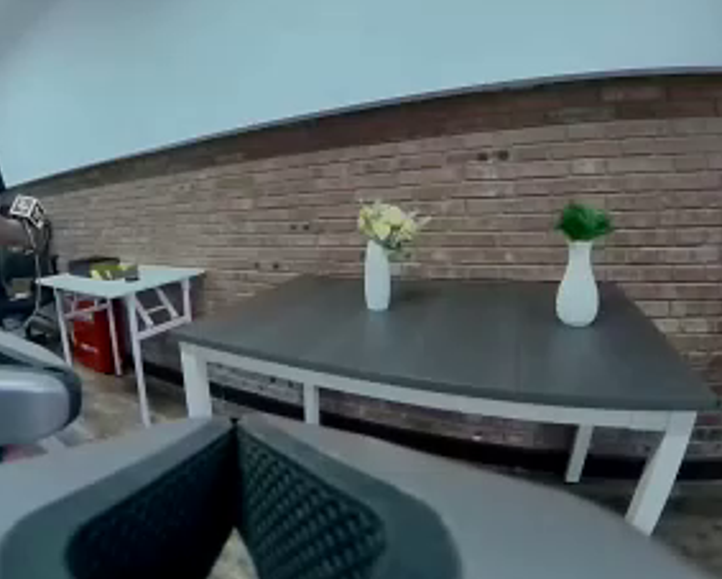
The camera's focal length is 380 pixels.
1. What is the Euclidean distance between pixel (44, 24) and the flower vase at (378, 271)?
3.10 meters.
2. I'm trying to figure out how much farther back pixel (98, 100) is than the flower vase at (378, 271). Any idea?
0.60 meters.
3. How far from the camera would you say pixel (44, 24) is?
1.80 meters.
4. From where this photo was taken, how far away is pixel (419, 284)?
1.47 meters.
